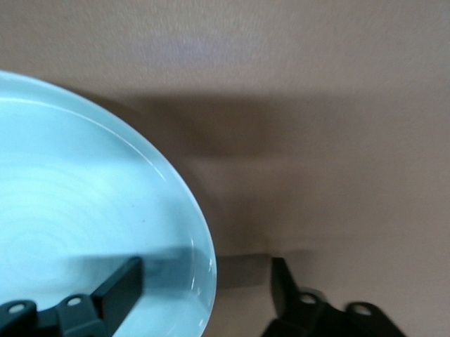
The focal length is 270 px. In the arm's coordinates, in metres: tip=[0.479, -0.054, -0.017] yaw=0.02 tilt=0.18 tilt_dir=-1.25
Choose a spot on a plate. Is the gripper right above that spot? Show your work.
Plate: at (84, 210)
Going straight down, the gripper lands at: (208, 268)
Error right in the image ≈ -0.063 m
Error up in the image ≈ 0.044 m
Image right, in the arm's axes = (cos(yaw), sin(yaw)) = (cos(0.02), sin(0.02)) = (1.000, 0.020)
Image up, in the arm's axes = (-sin(yaw), cos(yaw)) = (-0.020, 1.000)
Move = error right × image right + error up × image up = -0.063 × (1.000, 0.020) + 0.044 × (-0.020, 1.000) = (-0.064, 0.043) m
Target = tip + move = (0.479, -0.054) + (-0.064, 0.043) = (0.415, -0.011) m
Length of the move = √((-0.064)² + 0.043²) = 0.077 m
Lined up (within 0.02 m)? 0.077 ≥ 0.02, so no
